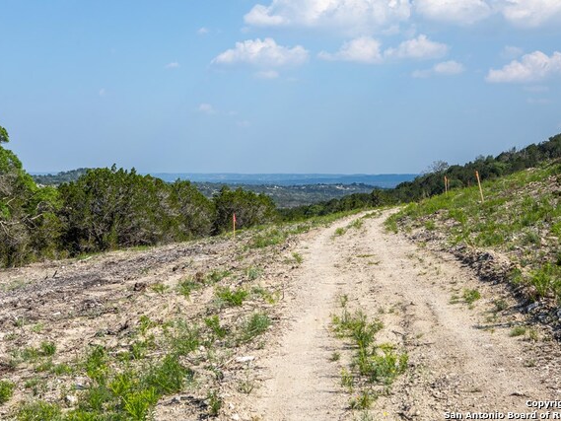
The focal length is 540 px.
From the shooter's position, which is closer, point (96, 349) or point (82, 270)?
point (96, 349)

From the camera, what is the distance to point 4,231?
29.0 metres

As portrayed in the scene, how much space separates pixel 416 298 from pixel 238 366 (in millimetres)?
4479

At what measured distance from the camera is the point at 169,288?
47.9 ft

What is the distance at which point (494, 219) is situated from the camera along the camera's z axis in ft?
59.9

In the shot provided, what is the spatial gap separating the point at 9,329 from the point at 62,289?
15.9 ft

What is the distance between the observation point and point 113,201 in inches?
1534

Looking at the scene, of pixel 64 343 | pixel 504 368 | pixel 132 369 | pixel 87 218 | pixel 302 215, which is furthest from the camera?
pixel 302 215

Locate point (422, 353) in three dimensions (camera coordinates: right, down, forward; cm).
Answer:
(202, 203, 769)

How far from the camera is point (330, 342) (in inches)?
337

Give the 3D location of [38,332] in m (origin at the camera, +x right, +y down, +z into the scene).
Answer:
(-4.84, 2.45, 10.98)

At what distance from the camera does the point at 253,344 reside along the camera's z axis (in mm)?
8828

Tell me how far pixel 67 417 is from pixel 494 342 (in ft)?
19.0

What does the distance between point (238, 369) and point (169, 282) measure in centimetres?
814

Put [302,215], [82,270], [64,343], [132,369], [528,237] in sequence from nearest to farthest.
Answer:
[132,369] → [64,343] → [528,237] → [82,270] → [302,215]

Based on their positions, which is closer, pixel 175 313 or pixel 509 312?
pixel 509 312

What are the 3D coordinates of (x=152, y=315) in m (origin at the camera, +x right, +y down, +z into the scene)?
(-2.72, 2.22, 11.57)

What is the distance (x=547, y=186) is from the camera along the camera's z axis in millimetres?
22889

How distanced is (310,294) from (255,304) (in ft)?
4.18

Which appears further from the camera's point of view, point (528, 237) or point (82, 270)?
point (82, 270)

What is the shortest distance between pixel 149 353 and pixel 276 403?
3.45 metres

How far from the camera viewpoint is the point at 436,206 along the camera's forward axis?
25405 millimetres

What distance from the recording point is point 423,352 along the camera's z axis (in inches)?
304
